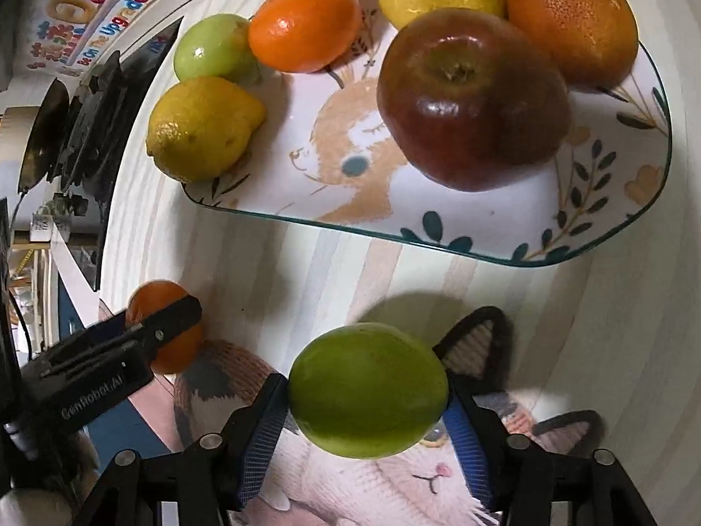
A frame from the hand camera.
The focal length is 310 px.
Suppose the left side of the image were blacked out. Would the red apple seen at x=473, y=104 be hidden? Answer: no
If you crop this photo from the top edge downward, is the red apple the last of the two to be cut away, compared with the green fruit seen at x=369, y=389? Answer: no
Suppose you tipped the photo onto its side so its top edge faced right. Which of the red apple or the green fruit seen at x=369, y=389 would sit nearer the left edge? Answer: the green fruit
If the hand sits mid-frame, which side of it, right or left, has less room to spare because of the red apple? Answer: right
